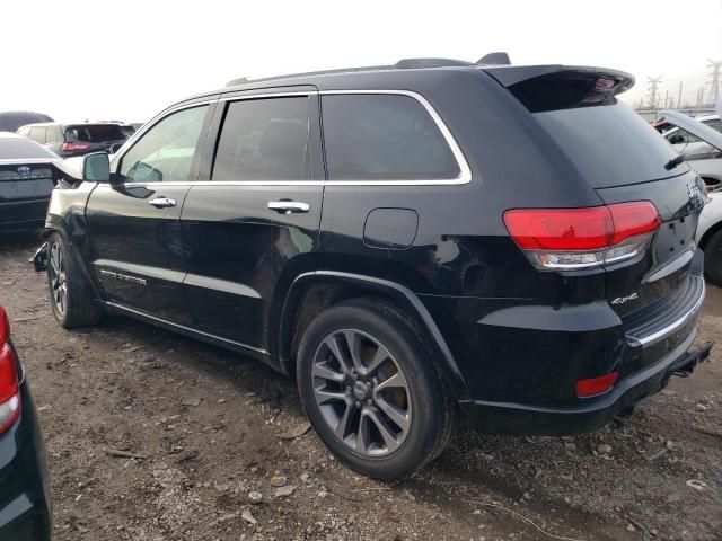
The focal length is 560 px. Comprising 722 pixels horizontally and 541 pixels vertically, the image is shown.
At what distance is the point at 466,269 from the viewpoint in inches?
82.7

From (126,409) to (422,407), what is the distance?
191 centimetres

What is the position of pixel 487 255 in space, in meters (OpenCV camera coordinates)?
(0.46, -0.06, 2.06)

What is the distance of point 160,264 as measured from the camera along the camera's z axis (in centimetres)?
348

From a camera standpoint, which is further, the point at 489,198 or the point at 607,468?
the point at 607,468

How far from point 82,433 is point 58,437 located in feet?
0.39

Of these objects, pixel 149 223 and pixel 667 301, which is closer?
pixel 667 301

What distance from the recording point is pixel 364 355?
2.58 meters

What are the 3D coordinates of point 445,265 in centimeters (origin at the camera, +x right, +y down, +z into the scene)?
(32, -2, 214)

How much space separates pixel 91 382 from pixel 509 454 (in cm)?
263

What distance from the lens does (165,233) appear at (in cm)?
337

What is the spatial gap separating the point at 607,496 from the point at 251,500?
156 centimetres

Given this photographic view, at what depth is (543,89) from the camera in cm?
227

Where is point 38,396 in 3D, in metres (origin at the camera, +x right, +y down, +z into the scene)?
(-1.99, 0.78, 3.47)

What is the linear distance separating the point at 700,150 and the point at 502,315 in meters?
5.76

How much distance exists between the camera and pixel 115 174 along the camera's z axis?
3.82 m

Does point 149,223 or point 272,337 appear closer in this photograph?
point 272,337

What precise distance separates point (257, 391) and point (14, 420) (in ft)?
6.30

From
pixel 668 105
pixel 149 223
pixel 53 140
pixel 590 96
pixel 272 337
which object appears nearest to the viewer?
pixel 590 96

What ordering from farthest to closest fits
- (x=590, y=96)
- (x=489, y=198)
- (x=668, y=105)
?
(x=668, y=105)
(x=590, y=96)
(x=489, y=198)

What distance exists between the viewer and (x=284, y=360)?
2.92 meters

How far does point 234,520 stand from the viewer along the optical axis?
93.3 inches

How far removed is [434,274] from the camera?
2.17 meters
